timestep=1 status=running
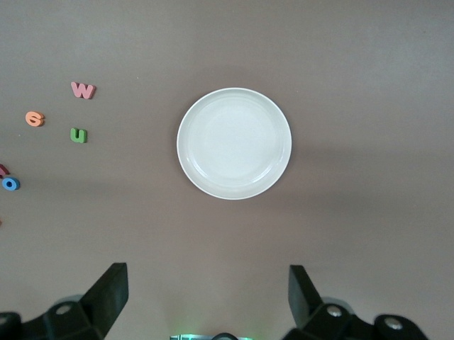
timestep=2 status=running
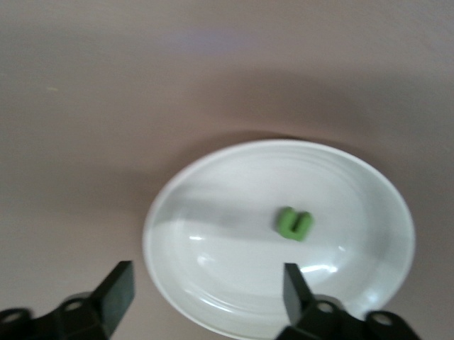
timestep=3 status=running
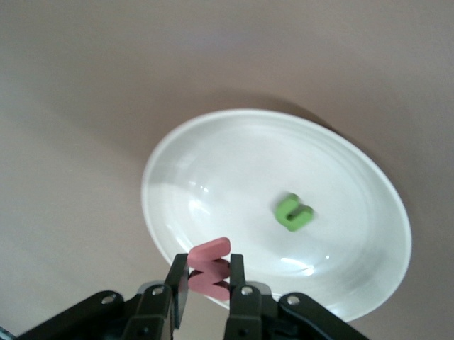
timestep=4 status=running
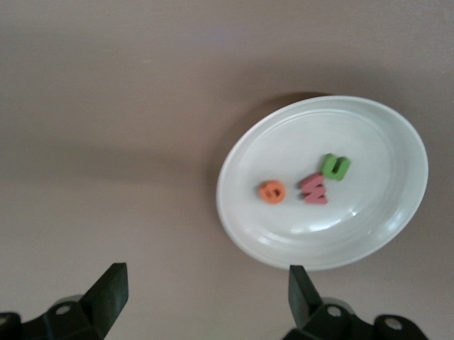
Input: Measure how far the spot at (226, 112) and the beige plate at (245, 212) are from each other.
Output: approximately 10.8 cm
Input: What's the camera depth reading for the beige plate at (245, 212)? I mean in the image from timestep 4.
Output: approximately 29.3 cm
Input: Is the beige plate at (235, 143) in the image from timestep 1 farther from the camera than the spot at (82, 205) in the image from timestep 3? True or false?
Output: true
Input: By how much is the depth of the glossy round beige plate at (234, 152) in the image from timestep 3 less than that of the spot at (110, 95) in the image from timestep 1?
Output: 26.8 cm
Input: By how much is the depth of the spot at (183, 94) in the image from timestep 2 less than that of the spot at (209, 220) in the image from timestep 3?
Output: 5.9 cm
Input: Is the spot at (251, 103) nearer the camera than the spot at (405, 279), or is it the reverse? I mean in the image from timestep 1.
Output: the spot at (251, 103)
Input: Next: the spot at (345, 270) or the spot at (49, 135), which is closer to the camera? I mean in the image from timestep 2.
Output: the spot at (49, 135)
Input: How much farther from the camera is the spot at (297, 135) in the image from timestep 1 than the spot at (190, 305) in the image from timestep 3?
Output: 17.9 cm
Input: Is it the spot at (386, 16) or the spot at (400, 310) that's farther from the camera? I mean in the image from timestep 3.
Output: the spot at (400, 310)
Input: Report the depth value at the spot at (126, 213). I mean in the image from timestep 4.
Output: approximately 31.1 cm
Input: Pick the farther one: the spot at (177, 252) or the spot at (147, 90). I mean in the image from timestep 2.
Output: the spot at (177, 252)
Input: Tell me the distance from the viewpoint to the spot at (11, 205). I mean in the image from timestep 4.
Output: approximately 30.8 cm
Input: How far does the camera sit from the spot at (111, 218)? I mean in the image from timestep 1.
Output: approximately 53.8 cm
